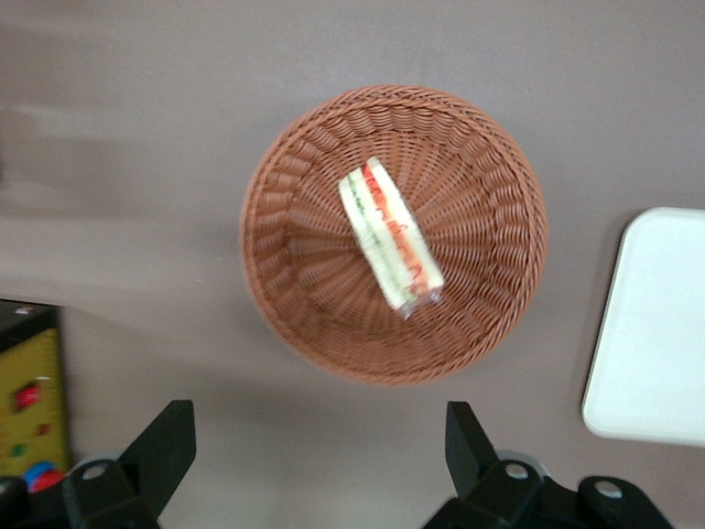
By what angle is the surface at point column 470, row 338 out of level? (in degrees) Around 57°
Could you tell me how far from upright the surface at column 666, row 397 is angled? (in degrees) Around 90°
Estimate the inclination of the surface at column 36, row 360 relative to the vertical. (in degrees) Around 2°
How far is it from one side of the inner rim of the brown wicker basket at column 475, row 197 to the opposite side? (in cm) Around 27cm
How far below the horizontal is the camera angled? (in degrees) Around 76°
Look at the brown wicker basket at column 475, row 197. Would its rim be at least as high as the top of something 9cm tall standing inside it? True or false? False
